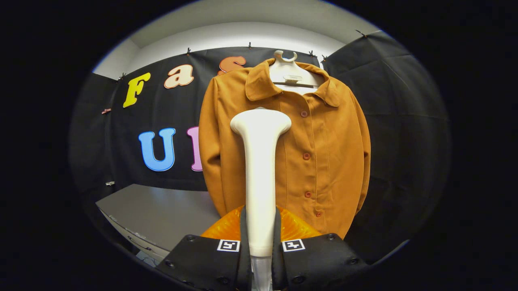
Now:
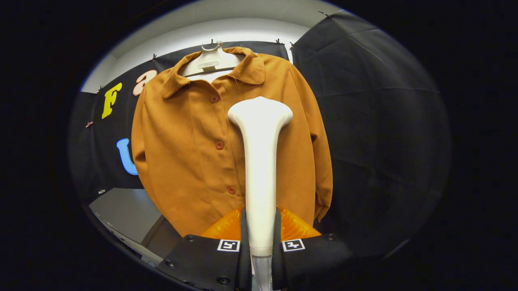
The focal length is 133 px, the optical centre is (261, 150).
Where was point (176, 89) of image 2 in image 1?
[269, 95]
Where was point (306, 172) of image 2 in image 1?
[357, 181]
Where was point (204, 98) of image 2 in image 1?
[294, 110]
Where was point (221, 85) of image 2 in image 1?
[310, 101]
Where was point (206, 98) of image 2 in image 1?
[296, 111]
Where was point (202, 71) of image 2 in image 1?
[284, 82]
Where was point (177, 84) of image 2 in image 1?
[272, 90]
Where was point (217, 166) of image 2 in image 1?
[301, 174]
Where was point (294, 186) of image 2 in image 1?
[348, 192]
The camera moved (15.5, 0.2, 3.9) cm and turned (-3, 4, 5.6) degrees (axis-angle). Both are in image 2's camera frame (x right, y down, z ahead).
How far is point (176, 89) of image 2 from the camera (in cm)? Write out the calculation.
Match in image 1: (269, 95)
Lens distortion: too large to triangulate
Depth ~ 20.1 cm
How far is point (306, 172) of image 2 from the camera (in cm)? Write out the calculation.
Match in image 1: (357, 181)
Lens distortion: too large to triangulate
Depth ~ 27.6 cm
